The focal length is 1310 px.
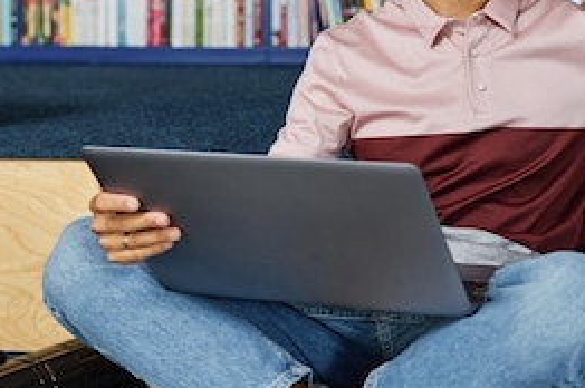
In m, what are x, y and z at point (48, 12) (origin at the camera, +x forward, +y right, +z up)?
(3.95, -0.72, 0.54)

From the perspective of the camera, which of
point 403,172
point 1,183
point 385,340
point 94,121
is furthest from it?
point 94,121

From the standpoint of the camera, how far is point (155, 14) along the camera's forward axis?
3.92 meters

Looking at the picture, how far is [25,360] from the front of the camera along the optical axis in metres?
1.66

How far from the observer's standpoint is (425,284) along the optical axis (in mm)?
1270

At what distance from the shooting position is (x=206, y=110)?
2470mm

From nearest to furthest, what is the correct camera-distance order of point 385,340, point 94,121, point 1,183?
point 385,340 → point 1,183 → point 94,121

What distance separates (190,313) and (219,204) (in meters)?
0.16

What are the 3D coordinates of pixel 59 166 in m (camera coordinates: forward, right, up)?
(1.90, -0.33, 0.04)

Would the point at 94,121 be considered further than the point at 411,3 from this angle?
Yes

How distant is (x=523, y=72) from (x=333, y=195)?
39cm

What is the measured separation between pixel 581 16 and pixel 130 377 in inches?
28.9

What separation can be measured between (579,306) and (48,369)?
27.4 inches

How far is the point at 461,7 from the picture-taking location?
59.3 inches

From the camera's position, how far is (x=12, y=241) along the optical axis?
1.92 meters

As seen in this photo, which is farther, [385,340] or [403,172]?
[385,340]

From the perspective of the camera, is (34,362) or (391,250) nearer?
(391,250)

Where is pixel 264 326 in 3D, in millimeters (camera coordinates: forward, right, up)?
(1447, -29, -143)

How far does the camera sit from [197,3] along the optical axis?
389cm

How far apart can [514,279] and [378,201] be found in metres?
0.20

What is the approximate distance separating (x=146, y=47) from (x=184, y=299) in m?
2.61

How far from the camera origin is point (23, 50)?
3970 millimetres

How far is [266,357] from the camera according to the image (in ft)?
4.44
